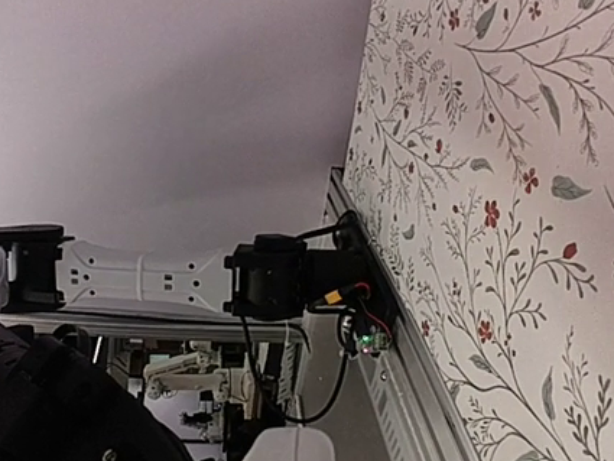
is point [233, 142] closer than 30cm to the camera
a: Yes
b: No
b
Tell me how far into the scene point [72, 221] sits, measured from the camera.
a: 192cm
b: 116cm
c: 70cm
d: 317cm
c
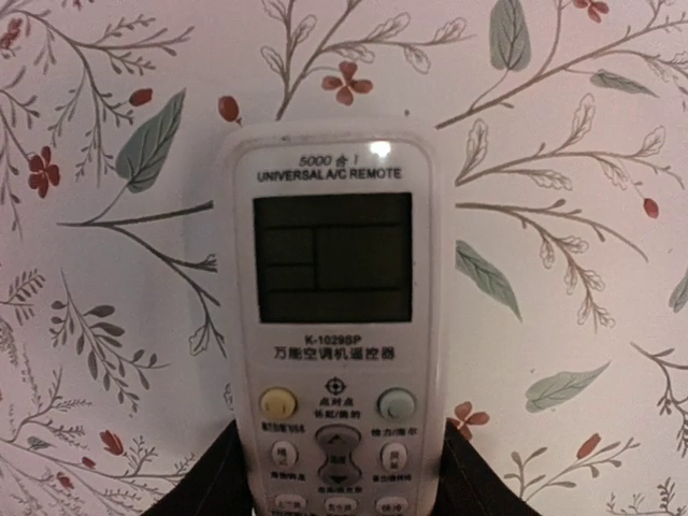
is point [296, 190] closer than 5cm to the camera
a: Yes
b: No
b
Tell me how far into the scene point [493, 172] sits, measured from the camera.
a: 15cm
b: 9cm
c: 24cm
b
